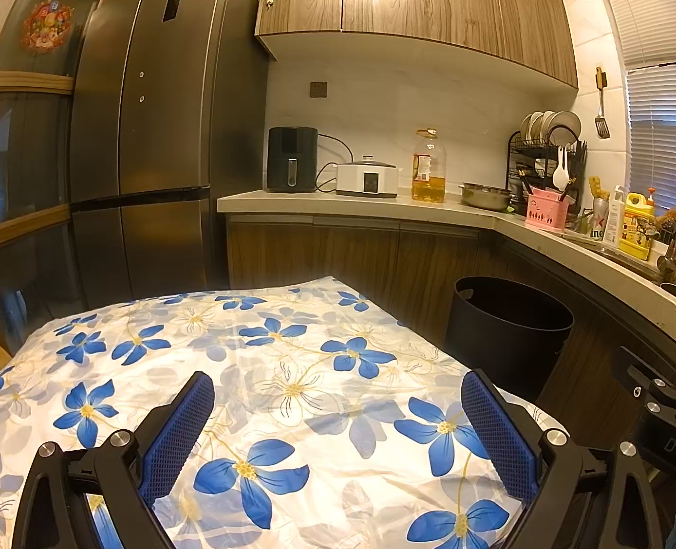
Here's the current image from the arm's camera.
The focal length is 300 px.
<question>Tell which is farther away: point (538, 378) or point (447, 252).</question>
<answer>Point (447, 252)</answer>
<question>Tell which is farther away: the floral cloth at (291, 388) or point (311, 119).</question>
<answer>Point (311, 119)</answer>
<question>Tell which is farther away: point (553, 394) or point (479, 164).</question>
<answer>Point (479, 164)</answer>
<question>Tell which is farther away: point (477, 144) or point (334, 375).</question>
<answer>Point (477, 144)</answer>
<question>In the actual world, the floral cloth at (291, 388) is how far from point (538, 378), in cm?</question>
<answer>37.4 cm</answer>
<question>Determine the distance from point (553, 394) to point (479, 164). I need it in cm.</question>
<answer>127.1 cm</answer>
